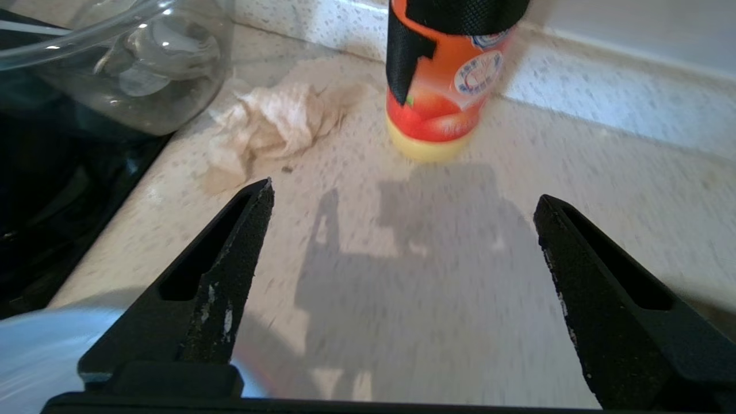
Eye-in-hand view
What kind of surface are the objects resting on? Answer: They are resting on a light-coloured, speckled countertop.
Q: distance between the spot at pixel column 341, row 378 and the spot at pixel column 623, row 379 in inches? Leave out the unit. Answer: 5.0
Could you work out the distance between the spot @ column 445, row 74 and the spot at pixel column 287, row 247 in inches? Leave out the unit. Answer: 4.7
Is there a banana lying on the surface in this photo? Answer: No, there is no banana in view.
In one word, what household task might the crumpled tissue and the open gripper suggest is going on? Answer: Tidying
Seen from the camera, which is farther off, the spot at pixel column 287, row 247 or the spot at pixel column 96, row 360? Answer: spot at pixel column 287, row 247
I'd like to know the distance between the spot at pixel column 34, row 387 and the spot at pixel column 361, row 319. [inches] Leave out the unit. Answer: 5.7
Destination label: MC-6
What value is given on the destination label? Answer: The destination label gives MC-6.
